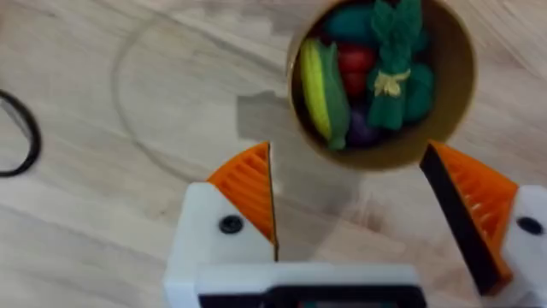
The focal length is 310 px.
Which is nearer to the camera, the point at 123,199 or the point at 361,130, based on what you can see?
the point at 361,130

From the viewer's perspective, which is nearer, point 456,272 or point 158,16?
point 158,16

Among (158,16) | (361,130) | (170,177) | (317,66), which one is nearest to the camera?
(317,66)

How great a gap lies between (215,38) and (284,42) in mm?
71

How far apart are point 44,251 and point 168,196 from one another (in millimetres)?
165

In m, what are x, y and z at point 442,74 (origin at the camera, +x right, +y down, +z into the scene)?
(0.138, -0.067, 0.252)

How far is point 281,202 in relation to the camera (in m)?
0.358

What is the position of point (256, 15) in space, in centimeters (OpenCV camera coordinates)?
(-1.5, -14.4, 31.8)

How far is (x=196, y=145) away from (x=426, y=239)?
29.0cm

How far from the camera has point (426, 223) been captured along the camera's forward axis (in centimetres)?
36.3

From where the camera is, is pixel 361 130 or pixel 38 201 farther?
pixel 38 201

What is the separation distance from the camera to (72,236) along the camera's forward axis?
1.197 ft

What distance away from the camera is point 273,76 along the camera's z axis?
33.0 centimetres

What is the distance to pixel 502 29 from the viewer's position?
0.320m

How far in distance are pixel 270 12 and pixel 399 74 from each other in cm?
16.0

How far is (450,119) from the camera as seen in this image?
0.246 m

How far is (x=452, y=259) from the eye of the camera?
1.221 ft

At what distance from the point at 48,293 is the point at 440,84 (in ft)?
1.593

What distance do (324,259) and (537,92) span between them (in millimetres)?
295

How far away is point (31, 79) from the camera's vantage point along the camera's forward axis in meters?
0.329

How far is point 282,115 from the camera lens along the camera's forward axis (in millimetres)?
338

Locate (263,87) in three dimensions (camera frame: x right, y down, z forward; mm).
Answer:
(-8, -74, 332)

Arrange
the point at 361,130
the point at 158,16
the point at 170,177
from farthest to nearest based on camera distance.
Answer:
the point at 170,177
the point at 158,16
the point at 361,130
